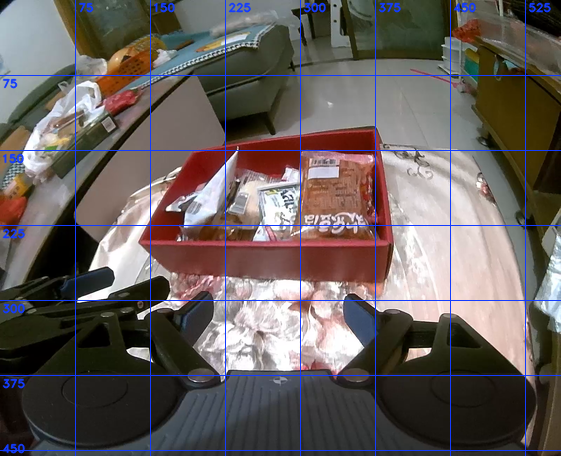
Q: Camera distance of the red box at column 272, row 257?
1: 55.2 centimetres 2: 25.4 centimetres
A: 2
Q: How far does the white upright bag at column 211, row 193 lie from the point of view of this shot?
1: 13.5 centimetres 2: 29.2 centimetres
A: 2
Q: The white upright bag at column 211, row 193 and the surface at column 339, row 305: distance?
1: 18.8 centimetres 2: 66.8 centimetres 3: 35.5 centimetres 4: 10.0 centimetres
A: 1
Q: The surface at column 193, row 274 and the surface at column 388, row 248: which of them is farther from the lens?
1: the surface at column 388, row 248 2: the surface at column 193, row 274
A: 2
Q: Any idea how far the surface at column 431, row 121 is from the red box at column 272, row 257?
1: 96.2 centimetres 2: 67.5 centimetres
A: 1
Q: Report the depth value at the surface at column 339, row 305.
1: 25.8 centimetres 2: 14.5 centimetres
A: 1
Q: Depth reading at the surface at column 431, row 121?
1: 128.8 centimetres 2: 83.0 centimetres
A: 2
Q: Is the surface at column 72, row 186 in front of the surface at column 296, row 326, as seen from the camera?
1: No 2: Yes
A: 1
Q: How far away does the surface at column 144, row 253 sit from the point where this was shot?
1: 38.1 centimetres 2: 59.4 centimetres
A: 1
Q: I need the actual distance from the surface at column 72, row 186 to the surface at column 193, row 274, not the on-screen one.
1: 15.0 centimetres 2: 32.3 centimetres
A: 2
